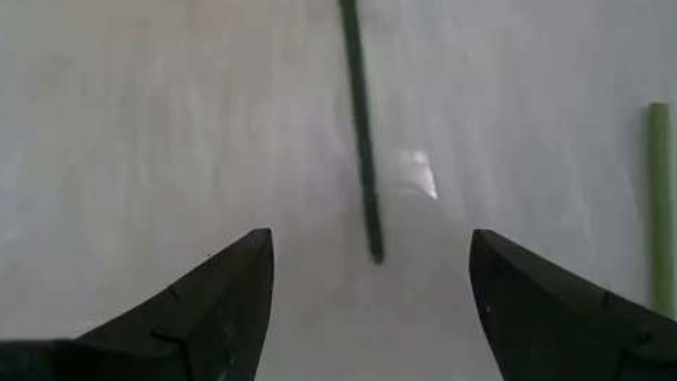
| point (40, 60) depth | 15 centimeters |
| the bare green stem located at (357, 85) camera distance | 14 centimeters |
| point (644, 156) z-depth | 13 centimeters |
